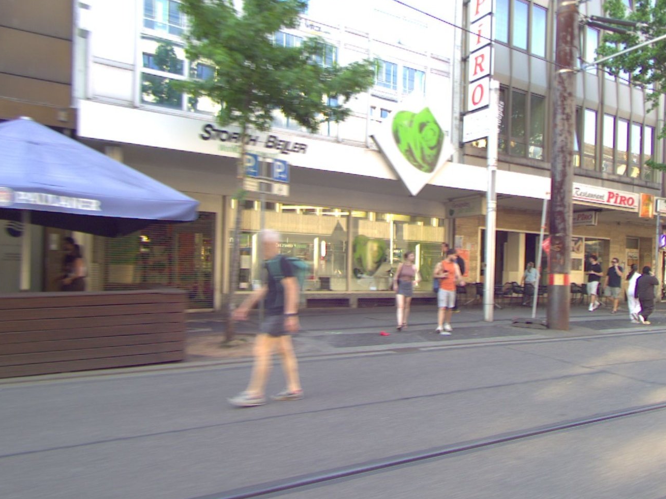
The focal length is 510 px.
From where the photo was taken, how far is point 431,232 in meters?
17.0

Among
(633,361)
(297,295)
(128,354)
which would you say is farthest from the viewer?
(633,361)

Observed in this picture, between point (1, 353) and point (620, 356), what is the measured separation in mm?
9150

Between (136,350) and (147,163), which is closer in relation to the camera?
(136,350)

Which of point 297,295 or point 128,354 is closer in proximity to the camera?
point 297,295

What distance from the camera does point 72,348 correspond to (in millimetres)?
6522

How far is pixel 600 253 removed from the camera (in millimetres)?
20742

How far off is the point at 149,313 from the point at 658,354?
8.38m

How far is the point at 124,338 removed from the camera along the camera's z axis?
22.5 feet

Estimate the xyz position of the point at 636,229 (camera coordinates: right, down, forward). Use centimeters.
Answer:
(1310, -82, 2163)

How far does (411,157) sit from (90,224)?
717cm

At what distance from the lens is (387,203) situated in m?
15.5

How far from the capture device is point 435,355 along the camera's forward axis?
25.7ft

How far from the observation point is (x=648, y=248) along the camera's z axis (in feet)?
72.3

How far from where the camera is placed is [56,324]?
6576mm

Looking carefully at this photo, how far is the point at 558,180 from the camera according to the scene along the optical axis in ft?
38.9

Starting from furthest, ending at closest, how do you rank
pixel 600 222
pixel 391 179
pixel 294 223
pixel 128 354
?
1. pixel 600 222
2. pixel 294 223
3. pixel 391 179
4. pixel 128 354

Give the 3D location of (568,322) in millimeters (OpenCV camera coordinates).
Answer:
(5803, 1728, 12276)

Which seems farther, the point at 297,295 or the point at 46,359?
the point at 46,359

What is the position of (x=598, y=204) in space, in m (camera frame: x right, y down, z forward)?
(8.98, -1.47, 17.00)

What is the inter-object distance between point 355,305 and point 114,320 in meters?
8.46

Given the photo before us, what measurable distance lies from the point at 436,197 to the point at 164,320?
10.6 metres

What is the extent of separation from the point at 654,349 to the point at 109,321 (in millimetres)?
9272
